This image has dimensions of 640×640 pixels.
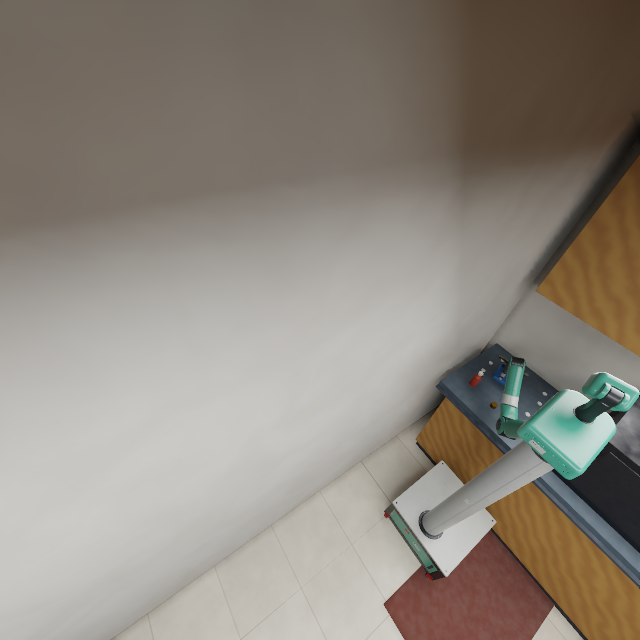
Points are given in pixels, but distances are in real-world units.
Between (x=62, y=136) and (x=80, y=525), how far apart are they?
97.5 cm

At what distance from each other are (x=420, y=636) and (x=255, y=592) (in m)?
1.001

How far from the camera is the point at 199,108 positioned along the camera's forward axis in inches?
15.61

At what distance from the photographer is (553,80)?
76.9cm

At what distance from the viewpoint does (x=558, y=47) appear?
2.307ft

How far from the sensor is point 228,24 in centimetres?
36.1

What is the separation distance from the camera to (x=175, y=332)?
1.988 feet

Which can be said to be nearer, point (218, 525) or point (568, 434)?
point (568, 434)

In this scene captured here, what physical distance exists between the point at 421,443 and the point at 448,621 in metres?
1.052

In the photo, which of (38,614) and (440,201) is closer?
(440,201)

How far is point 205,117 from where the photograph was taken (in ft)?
1.333

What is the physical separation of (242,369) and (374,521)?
2021 millimetres

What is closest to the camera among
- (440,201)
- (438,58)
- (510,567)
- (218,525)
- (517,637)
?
(438,58)

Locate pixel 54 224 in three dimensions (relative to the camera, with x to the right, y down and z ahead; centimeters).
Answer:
(-32.7, -11.8, 38.9)

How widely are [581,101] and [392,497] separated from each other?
244.3 centimetres

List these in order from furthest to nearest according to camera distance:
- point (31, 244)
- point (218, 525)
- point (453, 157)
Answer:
point (218, 525)
point (453, 157)
point (31, 244)

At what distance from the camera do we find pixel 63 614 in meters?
1.158

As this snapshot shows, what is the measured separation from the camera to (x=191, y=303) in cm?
58.3

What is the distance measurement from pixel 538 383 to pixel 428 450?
3.138 ft

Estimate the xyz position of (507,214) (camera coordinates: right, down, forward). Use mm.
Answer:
(663, -373, 1113)

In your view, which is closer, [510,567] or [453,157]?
[453,157]

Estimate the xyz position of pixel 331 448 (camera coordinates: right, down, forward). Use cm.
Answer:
(6.5, 72.8, 178.5)

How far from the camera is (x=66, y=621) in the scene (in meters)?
1.217
